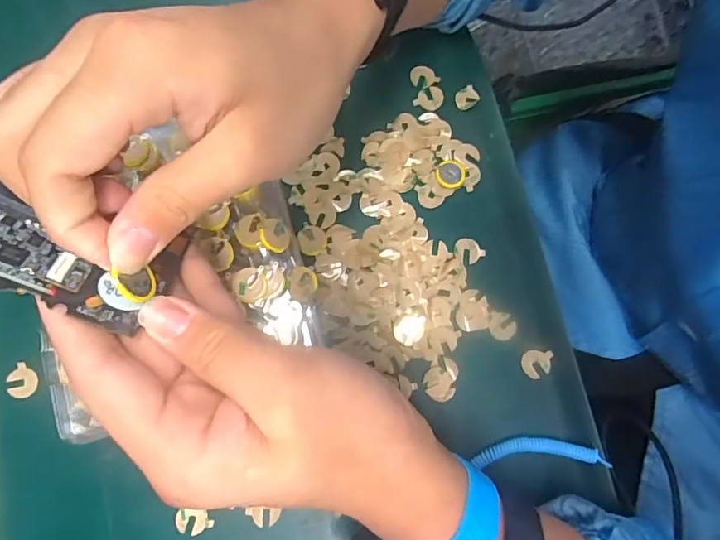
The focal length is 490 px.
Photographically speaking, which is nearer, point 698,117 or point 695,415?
point 698,117

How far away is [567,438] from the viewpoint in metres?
0.304

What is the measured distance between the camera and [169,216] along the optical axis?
185mm

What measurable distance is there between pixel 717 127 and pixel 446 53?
17.4 centimetres

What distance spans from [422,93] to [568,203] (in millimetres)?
193

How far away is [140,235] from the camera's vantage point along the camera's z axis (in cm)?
18.2

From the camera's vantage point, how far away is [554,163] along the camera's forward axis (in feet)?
1.546

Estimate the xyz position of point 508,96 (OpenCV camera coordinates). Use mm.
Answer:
(153, -178, 503)

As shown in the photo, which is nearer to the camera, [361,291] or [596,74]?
[361,291]

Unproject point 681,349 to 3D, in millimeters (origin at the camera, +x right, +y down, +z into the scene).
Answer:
(237, 59, 360)

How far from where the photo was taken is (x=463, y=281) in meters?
0.322

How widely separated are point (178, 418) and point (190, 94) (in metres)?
0.109

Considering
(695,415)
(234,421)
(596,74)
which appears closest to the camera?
(234,421)

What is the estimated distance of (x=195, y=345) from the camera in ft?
0.611

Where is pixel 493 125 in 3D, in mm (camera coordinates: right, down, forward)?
(95, -103, 349)

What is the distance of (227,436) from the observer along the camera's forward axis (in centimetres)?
16.6

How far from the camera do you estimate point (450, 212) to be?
0.332m

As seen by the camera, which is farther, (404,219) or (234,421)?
(404,219)

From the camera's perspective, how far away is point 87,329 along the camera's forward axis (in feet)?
0.573

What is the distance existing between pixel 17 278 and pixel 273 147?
101 mm

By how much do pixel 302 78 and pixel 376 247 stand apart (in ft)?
0.492

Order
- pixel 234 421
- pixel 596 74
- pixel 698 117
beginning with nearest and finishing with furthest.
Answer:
1. pixel 234 421
2. pixel 698 117
3. pixel 596 74

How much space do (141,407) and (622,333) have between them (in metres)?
0.399
